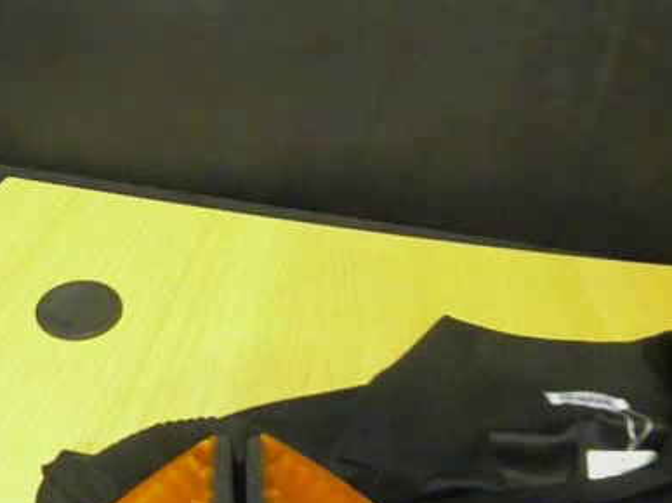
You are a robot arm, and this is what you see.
Along the viewing direction, how far away is the black garment seen at (525, 474)? In metres, please. Approx. 0.22 m
Which object has the greater depth, point (459, 347) or point (355, 463)? Point (459, 347)
Point (339, 439) further away than point (280, 370)? Return a boolean. False
Point (235, 111) vs point (568, 337), which is nearer the lens? Point (568, 337)
how far point (568, 337) from the black garment seen at (525, 474)
In metres, please. Approx. 0.13 m
how far is point (280, 370) from point (332, 7) in real life
In metres, please. Approx. 0.26 m
does point (332, 7) sit further than 0.2 m away from the lens
Return a boolean. True
